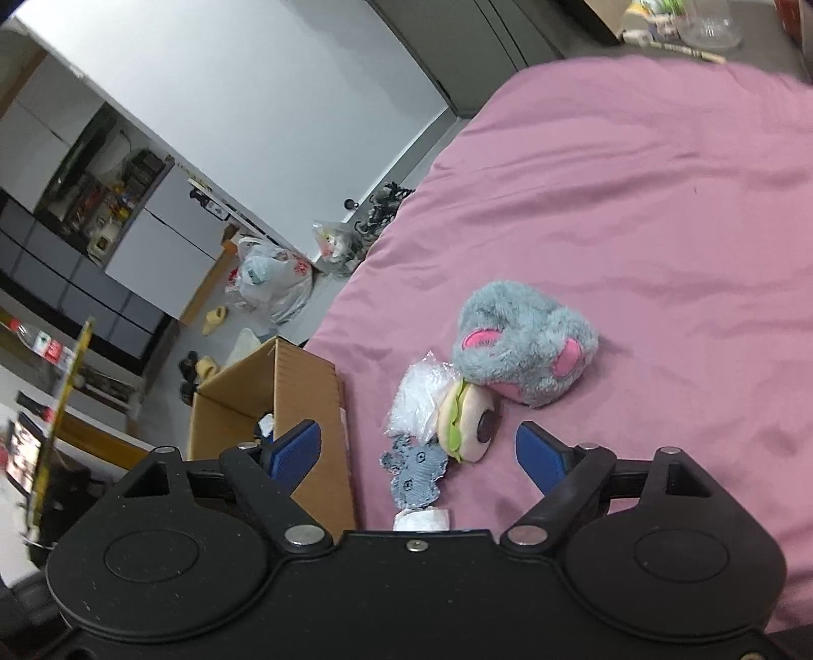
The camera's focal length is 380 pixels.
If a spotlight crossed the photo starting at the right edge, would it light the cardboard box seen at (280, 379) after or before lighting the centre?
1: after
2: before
1
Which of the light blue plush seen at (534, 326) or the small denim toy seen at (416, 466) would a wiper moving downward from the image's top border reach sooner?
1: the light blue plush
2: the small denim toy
1
